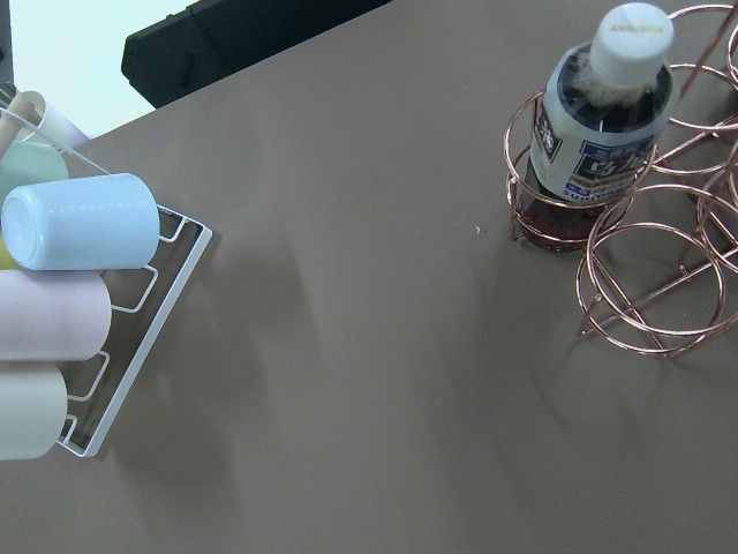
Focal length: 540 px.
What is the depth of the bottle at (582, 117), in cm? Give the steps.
Real span ≈ 5.9 cm
Opposite edges: (543, 95), (647, 155)
Apparent span = √((647 − 543)² + (155 − 95)²) = 120 px
Distance from the camera = focal length × real span / apparent span = 540 × 5.9 / 120 = 26.6 cm
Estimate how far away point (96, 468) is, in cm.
46.6
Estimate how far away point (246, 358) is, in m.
0.46
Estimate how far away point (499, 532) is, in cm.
37.4
